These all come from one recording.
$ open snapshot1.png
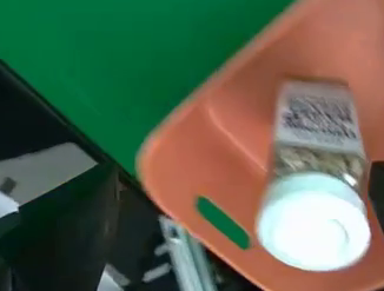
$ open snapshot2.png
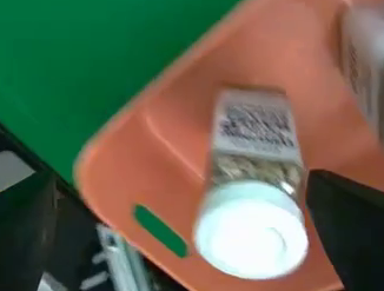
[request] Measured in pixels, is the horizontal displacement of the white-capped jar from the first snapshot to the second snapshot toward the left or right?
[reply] left
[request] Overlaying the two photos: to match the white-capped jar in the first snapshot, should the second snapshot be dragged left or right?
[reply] right
